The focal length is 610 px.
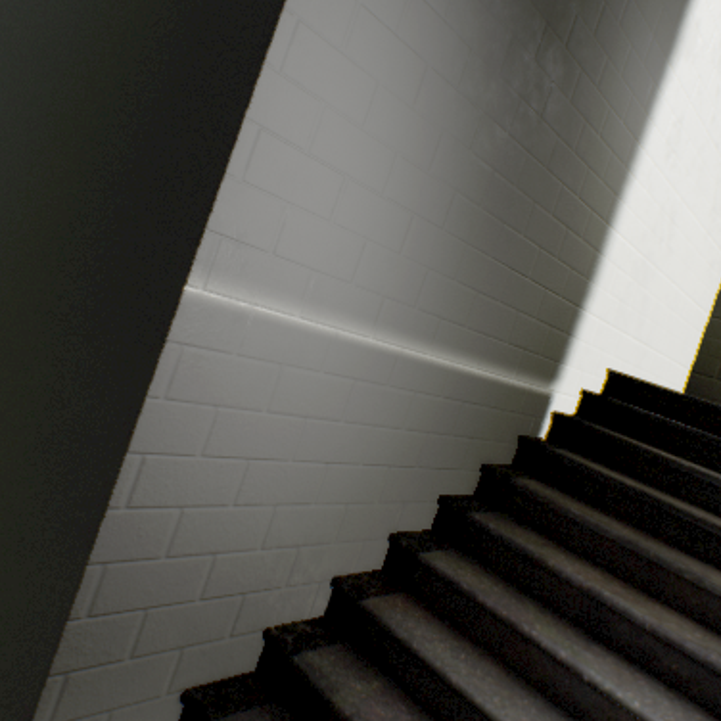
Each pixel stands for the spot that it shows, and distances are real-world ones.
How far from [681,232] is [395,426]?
9.90ft

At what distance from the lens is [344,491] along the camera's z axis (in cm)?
252

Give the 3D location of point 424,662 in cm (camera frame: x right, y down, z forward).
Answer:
(22, 104, 233)

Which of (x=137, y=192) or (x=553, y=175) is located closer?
(x=137, y=192)

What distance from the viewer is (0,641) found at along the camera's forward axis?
703mm

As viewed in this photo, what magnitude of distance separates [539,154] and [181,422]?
2013 mm

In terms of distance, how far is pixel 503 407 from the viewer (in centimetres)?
328

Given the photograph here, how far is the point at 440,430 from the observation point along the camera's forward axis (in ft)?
9.51

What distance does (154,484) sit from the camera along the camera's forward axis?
6.03 feet

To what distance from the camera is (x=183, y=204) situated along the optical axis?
2.21ft

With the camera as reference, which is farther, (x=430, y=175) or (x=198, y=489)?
(x=430, y=175)

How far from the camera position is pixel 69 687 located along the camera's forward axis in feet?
6.12

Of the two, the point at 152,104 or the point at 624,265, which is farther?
the point at 624,265

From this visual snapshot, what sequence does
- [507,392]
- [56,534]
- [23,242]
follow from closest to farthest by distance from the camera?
[23,242]
[56,534]
[507,392]

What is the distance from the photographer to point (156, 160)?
64 centimetres

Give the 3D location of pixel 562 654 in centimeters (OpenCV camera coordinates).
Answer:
(70, 101, 235)

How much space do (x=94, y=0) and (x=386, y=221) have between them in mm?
1680

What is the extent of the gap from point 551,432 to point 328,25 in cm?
272

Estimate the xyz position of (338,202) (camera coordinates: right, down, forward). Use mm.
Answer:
(-77, -536, 1995)

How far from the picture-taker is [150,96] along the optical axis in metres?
0.62

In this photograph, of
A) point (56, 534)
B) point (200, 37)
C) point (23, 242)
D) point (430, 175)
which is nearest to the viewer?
point (23, 242)

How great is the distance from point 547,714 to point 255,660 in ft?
3.41

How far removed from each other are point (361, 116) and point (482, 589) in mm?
1896
